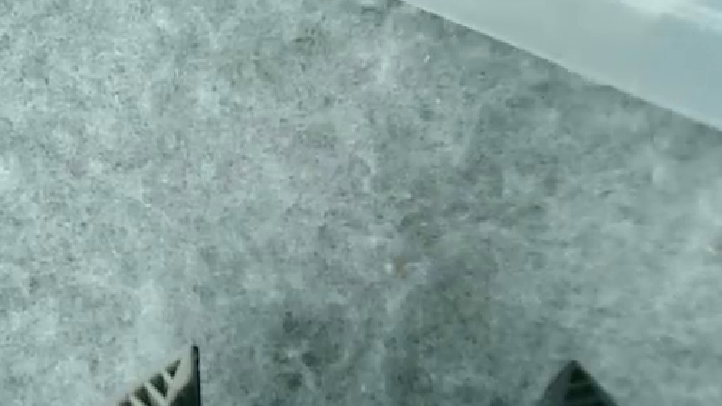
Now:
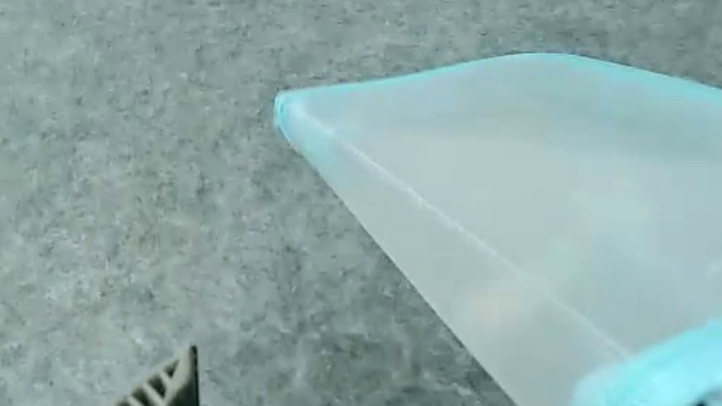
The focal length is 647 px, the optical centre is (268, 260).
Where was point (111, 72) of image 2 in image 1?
out of view
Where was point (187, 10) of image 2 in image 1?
out of view
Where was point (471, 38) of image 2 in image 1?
out of view
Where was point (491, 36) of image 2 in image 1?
out of view
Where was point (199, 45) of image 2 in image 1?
out of view
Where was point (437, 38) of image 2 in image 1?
out of view
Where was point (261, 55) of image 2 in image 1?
out of view
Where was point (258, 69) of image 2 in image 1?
out of view
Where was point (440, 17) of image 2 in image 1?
out of view
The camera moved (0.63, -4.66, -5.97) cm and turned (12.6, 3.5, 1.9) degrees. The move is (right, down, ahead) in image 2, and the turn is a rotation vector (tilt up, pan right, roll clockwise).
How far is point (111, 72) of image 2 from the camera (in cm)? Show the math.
Same point in image 1: out of view, so can't triangulate
Estimated depth: about 31.6 cm
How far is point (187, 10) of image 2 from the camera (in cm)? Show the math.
Same point in image 1: out of view, so can't triangulate
Estimated depth: about 33.2 cm
